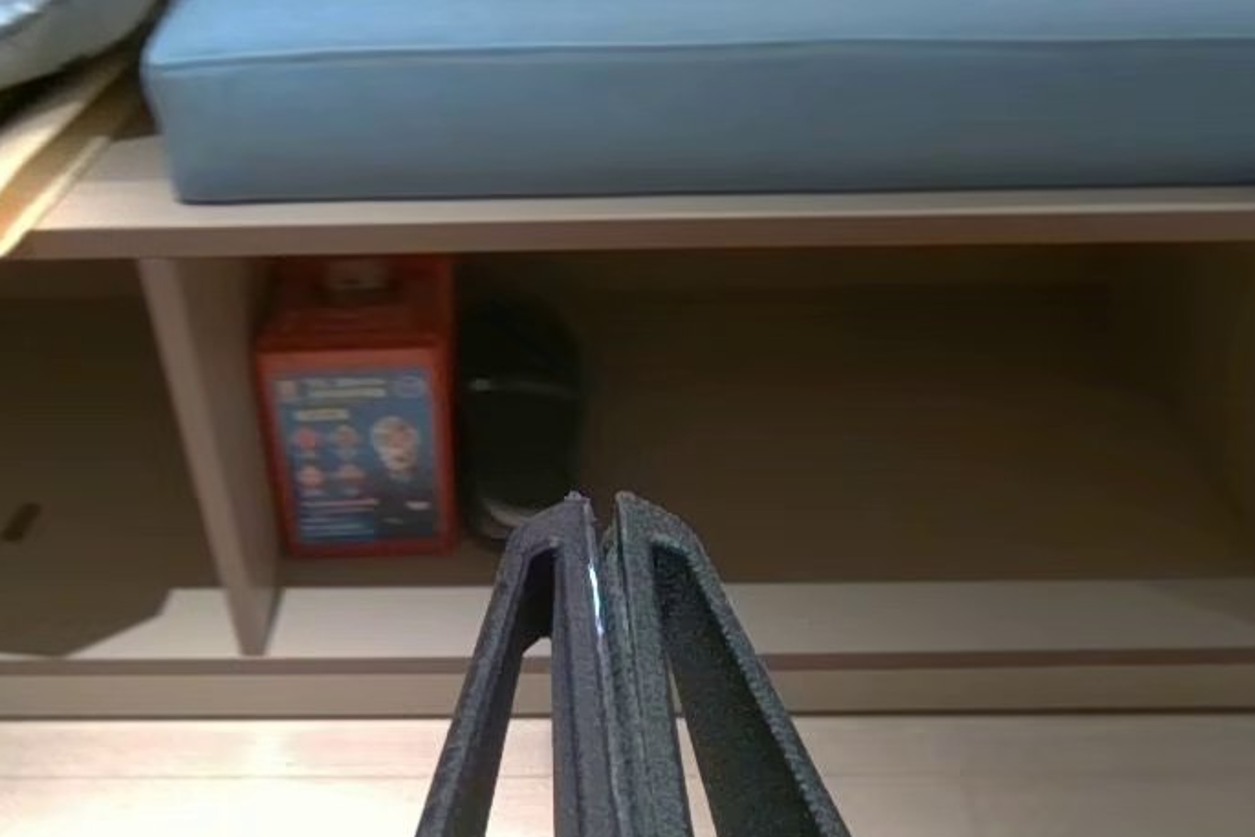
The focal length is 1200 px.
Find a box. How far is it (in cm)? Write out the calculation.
Position in the image: (356, 321)
Opposite edges: (263, 408), (450, 405)
Apparent size = √((450 - 263)² + (408 - 405)²) = 187 px
True size ≈ 13.5 cm
Distance from the camera = focal length · true size / apparent size = 1200 · 13.5 / 187 = 86.6 cm
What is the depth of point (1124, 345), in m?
1.13
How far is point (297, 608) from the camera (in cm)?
93.3
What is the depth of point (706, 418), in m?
1.07
